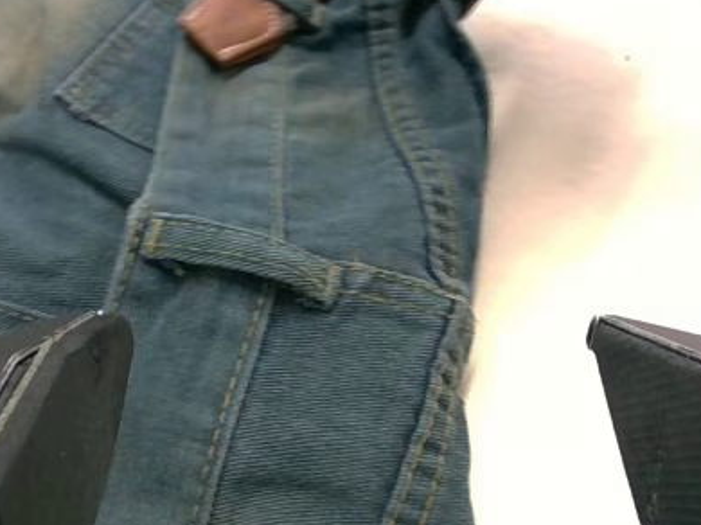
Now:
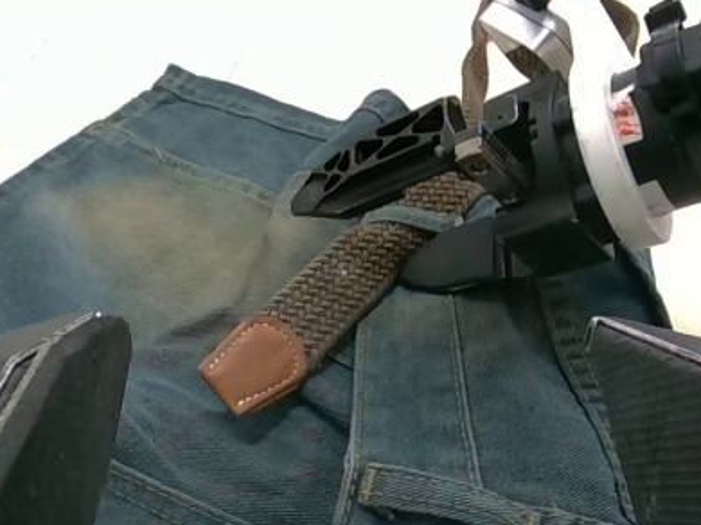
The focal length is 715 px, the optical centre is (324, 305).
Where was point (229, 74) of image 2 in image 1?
out of view
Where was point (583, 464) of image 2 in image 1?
[386, 223]
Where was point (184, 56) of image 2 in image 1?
out of view
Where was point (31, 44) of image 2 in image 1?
out of view
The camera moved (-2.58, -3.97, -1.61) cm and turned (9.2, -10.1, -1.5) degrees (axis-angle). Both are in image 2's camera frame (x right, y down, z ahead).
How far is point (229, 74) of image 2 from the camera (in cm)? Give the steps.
Match in image 1: out of view, so can't triangulate
Depth by eye ≈ 49.0 cm
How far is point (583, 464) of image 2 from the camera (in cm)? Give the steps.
Match in image 1: (386, 223)
Lens distortion: small
Without the rotation = (386, 223) rotated by (-9.2, 10.1, 1.5) degrees = (517, 341)
Disparity in y = 341 − 464 = -123 px
Pixels from centre = 341 − 305 = 36 px
Depth = (focal length × move down − pixels from centre × move ahead) ÷ disparity = (715 × (-3.97) − 36 × (-1.61)) ÷ (-123) = (-2838.55 − (-57.96)) ÷ (-123) = -2780.59 ÷ (-123) = 22.6 cm
